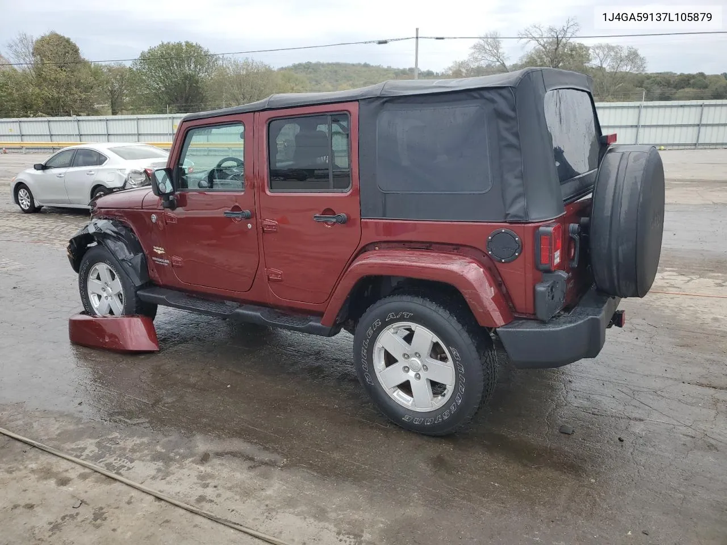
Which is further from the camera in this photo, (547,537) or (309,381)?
(309,381)

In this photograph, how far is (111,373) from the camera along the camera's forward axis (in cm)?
457

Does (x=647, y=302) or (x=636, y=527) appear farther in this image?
(x=647, y=302)

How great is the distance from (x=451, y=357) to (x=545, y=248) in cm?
80

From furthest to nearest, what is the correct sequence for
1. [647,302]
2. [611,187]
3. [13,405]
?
[647,302] → [13,405] → [611,187]

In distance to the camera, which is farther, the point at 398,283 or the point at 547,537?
the point at 398,283

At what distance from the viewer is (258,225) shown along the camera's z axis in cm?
410

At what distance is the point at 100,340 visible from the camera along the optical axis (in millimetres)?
5004

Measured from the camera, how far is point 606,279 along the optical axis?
325cm

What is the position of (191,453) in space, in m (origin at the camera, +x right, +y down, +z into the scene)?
(-1.02, 1.07, 3.39)

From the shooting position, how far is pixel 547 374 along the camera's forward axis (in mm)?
4371

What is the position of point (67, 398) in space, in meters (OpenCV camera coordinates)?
(-2.14, 0.91, 4.16)

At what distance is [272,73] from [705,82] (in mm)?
35876

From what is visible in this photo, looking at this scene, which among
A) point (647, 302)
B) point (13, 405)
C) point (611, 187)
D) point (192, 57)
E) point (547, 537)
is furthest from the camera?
point (192, 57)

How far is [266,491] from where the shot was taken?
3006mm

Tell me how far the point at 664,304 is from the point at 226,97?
172ft

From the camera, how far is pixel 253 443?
349 cm

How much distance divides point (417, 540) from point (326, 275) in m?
1.78

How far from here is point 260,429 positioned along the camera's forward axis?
12.0ft

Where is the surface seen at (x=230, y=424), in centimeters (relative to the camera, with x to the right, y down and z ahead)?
(-86, 99, 373)

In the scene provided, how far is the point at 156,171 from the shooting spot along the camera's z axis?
4.47m

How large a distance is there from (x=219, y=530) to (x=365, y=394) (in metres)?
1.60

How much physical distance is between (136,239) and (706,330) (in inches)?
202
